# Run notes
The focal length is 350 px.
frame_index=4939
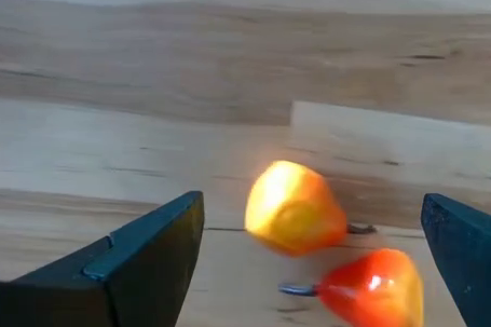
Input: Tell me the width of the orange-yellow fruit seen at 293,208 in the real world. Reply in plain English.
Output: Somewhere near 3.4 centimetres.
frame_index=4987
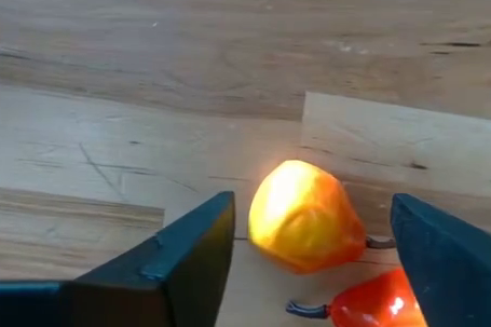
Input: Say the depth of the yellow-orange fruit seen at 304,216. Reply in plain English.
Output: The depth is 8.4 centimetres.
